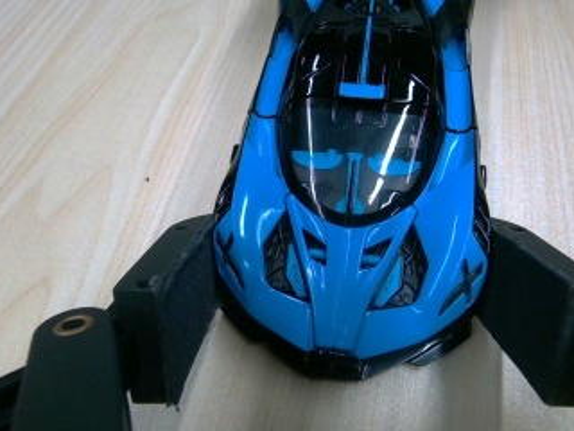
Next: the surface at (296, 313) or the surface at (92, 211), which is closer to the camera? surface at (296, 313)
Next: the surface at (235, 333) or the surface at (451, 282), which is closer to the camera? surface at (451, 282)
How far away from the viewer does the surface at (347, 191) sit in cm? 9
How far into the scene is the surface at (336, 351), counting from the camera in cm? 8
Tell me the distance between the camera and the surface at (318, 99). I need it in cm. 9
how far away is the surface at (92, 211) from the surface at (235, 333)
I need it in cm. 7
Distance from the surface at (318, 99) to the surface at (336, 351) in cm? 6
